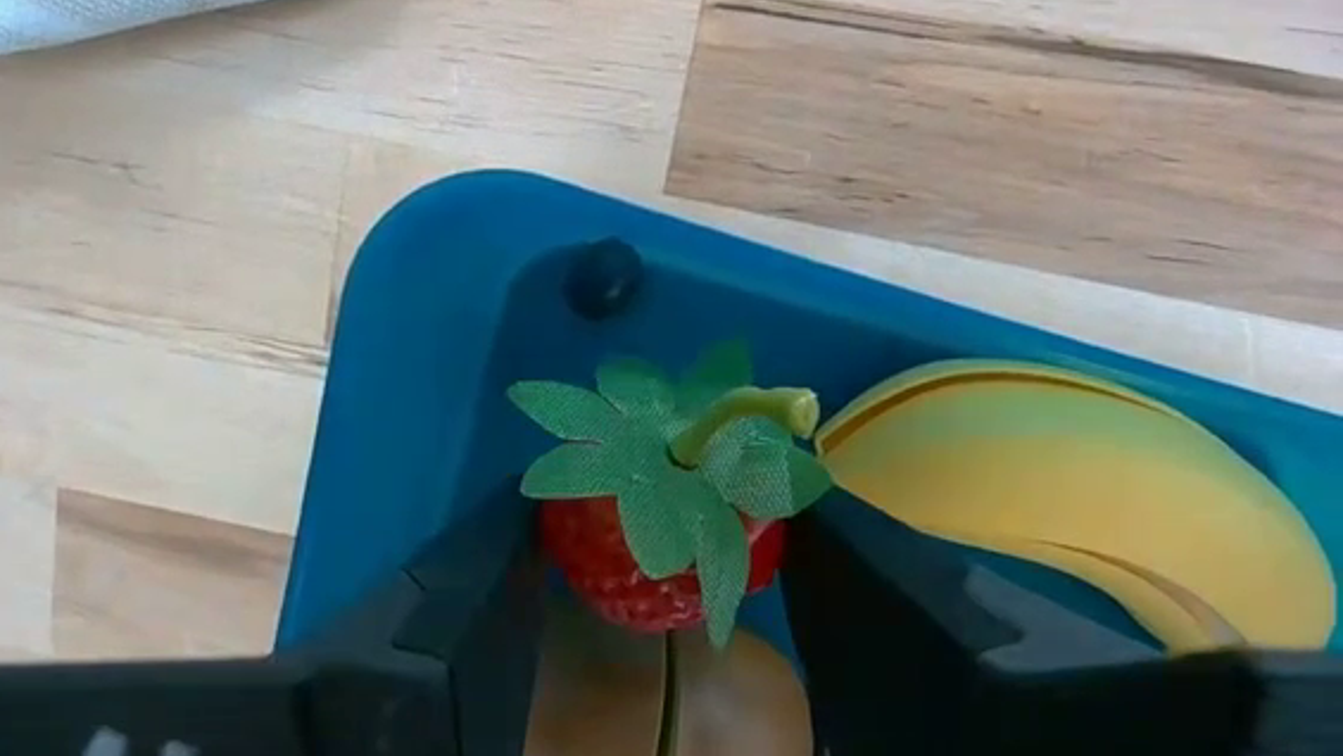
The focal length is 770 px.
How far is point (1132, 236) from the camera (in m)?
0.149
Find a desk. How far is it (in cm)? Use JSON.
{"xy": [105, 203], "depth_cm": 15.8}
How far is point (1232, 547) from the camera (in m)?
0.125
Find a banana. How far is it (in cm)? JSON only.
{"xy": [1058, 476], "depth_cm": 12.4}
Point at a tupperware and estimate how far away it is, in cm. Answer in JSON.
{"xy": [417, 319], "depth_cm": 11.2}
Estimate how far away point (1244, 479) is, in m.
0.128
